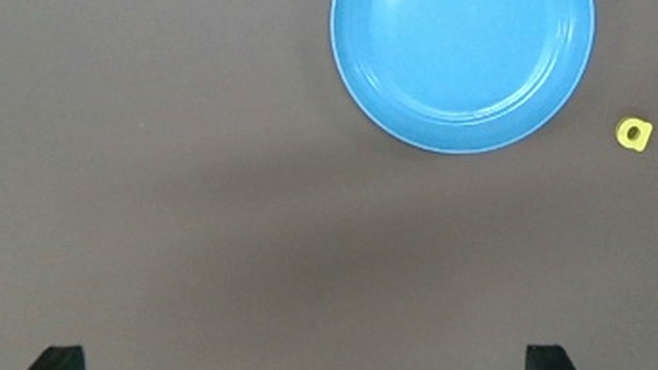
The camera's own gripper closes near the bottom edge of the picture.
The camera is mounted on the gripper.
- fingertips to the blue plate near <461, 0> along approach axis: 41.5 cm
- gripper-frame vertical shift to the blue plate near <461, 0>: up: 8.8 cm
